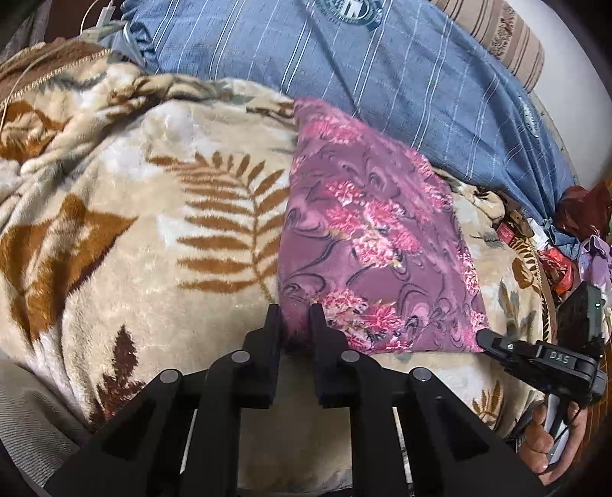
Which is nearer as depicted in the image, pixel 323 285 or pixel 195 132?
pixel 323 285

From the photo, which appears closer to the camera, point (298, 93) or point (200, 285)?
point (200, 285)

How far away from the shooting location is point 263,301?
0.466 feet

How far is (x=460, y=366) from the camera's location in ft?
0.535

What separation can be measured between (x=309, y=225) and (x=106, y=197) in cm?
16.2

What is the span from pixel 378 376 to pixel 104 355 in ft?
0.459

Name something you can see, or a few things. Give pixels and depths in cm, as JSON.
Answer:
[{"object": "purple floral garment", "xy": [367, 229], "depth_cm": 14.4}]

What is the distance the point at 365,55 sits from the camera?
0.326 m

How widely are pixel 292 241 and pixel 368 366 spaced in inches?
3.29

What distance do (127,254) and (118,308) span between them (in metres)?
0.037

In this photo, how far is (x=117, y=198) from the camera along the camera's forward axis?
0.478 feet

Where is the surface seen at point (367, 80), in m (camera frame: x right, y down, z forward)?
(0.139, -0.327, 0.352)

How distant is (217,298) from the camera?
135 mm

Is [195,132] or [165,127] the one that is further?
[195,132]

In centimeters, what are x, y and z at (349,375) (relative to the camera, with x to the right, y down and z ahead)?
(1.9, 4.3, 7.2)

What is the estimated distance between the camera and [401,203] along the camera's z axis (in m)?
0.177

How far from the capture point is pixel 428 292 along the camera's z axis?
0.140m

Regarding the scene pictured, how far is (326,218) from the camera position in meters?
0.142
